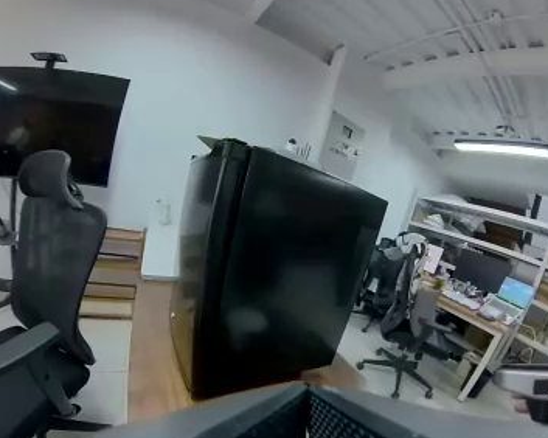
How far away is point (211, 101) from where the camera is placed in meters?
1.881

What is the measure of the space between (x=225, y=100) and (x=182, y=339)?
6.380 ft

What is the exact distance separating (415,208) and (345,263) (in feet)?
10.760

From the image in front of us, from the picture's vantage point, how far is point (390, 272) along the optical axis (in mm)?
2230

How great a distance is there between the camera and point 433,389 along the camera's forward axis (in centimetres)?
138.1

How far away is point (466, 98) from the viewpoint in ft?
6.691

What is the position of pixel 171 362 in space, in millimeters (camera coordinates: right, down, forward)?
(-248, 321, 460)

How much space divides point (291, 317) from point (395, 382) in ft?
5.787

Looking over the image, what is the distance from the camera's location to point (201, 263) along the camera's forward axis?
36.2 cm

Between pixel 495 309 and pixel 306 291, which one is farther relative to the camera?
pixel 495 309

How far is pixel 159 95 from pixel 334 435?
7.063 ft

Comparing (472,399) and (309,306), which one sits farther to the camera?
(472,399)

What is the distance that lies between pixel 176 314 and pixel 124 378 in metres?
1.064

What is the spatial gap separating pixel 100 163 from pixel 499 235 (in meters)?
5.321

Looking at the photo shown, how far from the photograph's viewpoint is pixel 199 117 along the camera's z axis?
186.5 cm

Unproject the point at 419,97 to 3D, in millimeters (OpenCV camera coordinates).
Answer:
(1662, -1530, 2436)

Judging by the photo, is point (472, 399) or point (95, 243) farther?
point (472, 399)

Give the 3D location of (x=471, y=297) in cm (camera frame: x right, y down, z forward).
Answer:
(201.4, 71.4, 182.0)

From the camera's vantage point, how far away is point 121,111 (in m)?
1.337

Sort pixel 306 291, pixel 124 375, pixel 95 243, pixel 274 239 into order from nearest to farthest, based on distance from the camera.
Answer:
1. pixel 274 239
2. pixel 306 291
3. pixel 95 243
4. pixel 124 375

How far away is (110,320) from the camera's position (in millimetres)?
1528

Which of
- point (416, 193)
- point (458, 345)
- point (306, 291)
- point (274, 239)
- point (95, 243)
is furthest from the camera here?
point (416, 193)

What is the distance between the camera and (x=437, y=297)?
1.299 meters
